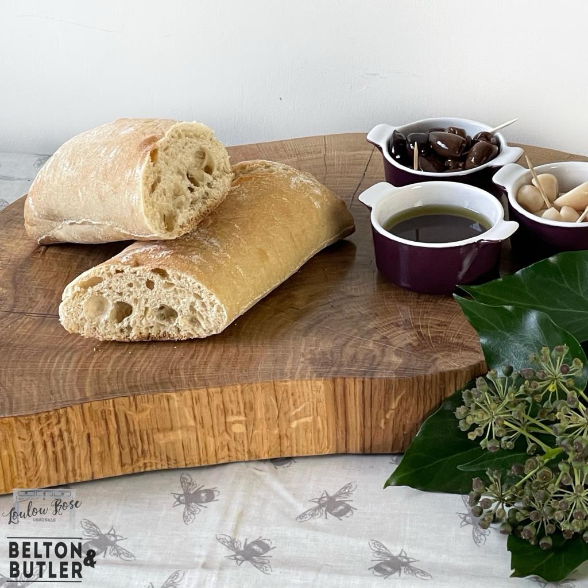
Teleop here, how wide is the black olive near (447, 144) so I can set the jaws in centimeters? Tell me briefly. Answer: About 1.9 cm across.
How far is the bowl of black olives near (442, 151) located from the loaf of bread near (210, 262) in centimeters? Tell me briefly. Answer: They're about 20.0 cm apart.
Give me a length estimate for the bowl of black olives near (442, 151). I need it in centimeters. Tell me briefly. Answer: Probably 11.1 cm.
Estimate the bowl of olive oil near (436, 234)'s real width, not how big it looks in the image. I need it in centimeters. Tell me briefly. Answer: Approximately 9.3 cm.
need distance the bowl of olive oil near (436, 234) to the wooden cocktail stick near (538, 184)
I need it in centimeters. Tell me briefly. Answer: roughly 8.0 cm
